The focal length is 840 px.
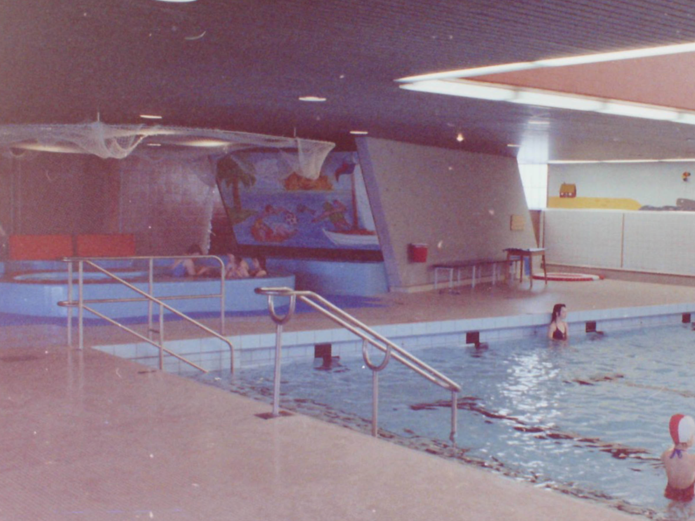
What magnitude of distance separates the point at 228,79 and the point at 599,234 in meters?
15.1

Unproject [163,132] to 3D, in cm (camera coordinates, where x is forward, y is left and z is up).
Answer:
(1028, 222, 155)

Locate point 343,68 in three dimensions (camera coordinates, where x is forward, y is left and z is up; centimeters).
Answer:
(749, 3, 171)

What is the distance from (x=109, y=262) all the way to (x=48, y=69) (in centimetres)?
643

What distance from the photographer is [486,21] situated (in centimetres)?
549

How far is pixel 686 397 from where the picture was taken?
8993 millimetres

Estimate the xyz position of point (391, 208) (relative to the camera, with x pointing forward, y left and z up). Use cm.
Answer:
(1503, -81, 93)

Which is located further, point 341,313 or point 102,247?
point 102,247

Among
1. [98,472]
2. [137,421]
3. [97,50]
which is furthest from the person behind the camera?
[97,50]

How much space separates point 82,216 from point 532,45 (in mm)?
14121

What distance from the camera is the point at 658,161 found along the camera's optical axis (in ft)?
65.2

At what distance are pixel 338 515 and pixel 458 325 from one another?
7.89 meters

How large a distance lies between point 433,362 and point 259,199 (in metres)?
7.53

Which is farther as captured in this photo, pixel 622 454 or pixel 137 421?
pixel 622 454

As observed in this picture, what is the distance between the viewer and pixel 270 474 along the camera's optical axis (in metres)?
4.31

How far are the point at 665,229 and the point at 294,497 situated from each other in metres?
17.6

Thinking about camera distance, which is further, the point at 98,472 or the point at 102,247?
the point at 102,247

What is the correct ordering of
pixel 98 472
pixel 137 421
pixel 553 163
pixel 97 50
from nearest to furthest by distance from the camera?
pixel 98 472
pixel 137 421
pixel 97 50
pixel 553 163

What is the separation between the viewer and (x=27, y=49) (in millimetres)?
6747

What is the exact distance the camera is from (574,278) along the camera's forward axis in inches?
739

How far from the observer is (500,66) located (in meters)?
7.26

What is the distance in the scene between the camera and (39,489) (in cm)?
409

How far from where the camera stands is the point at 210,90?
910 centimetres
